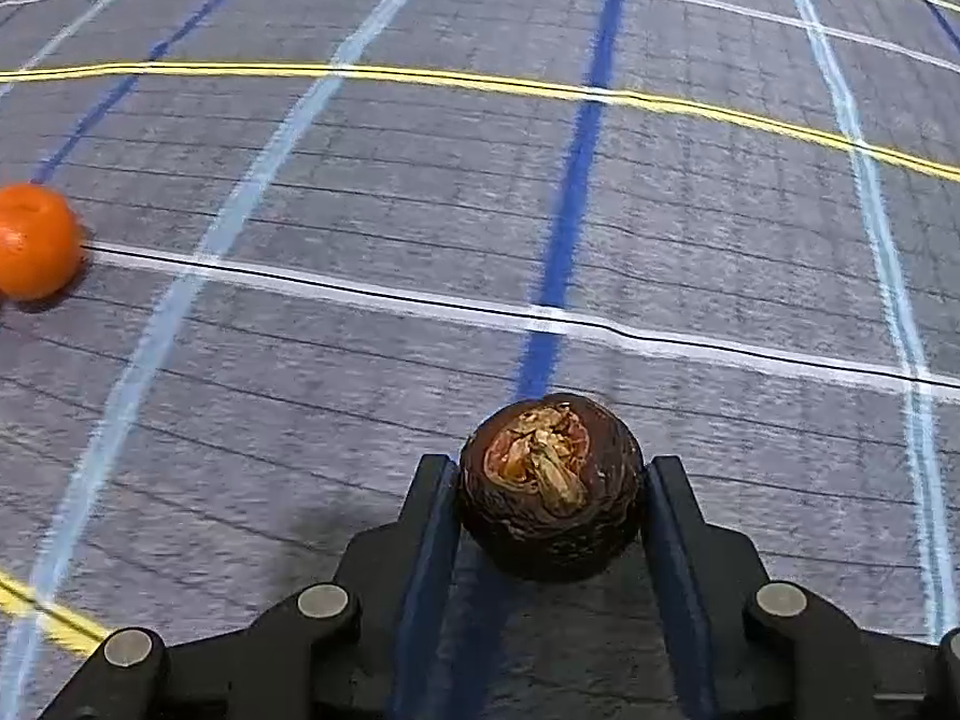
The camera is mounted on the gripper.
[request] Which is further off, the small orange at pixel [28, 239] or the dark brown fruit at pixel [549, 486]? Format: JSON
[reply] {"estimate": "small orange"}
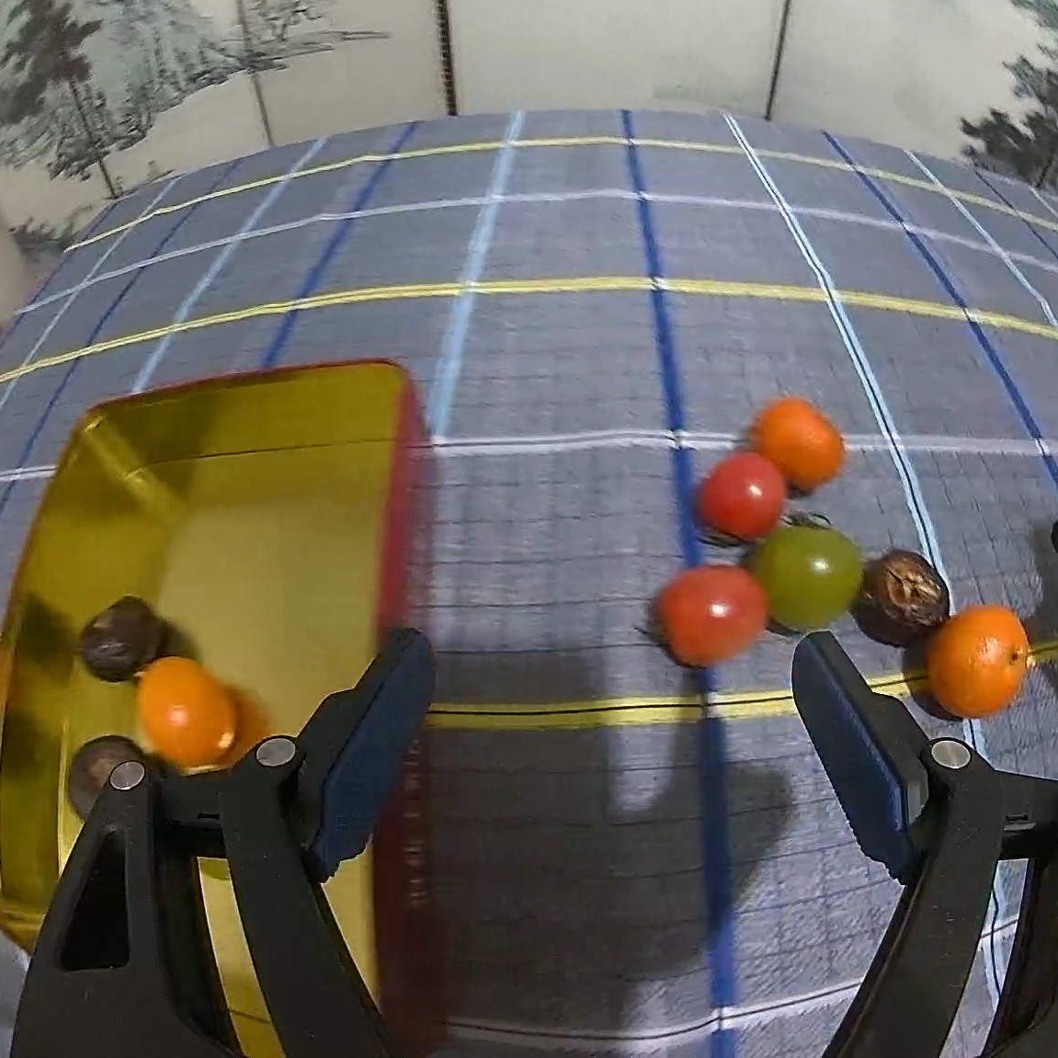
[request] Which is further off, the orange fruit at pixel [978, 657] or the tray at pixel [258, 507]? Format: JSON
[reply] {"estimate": "tray"}
